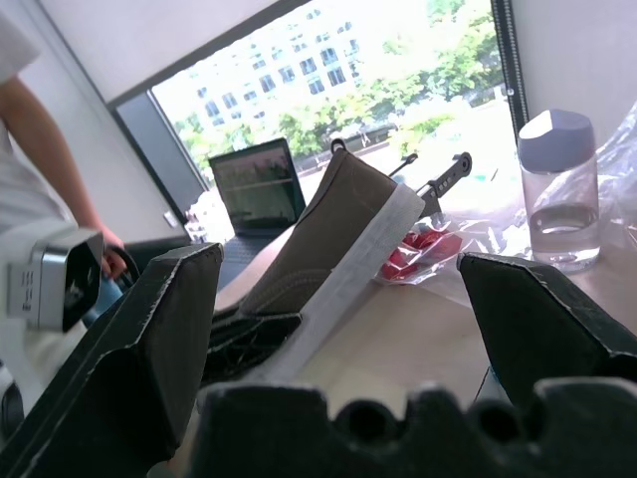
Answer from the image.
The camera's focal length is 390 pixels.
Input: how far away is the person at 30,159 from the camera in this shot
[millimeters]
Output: 763
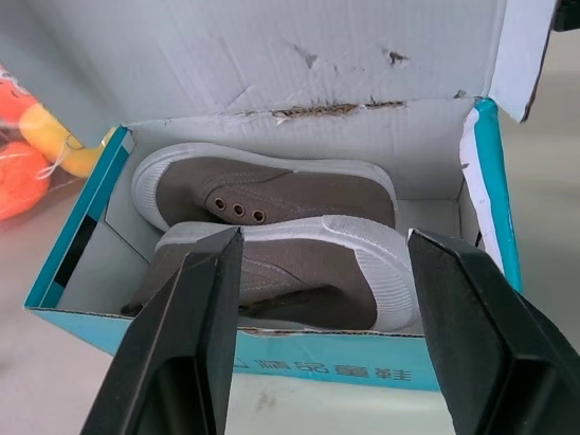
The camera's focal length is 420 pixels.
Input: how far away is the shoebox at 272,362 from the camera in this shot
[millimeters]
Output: 203
